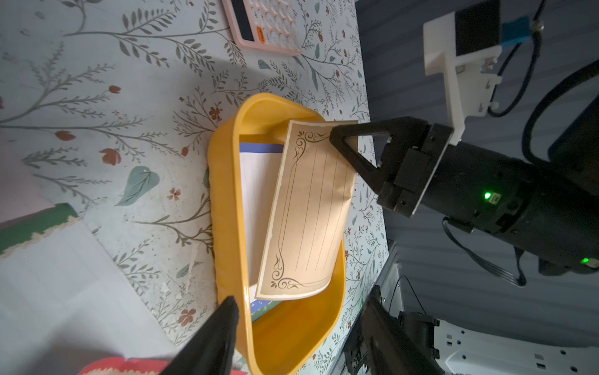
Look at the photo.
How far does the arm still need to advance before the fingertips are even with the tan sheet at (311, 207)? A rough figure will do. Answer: 12cm.
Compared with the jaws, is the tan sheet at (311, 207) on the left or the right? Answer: Right.
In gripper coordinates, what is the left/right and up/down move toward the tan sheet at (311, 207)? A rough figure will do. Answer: Right 1cm, down 3cm.
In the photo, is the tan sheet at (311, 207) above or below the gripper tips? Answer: Above.
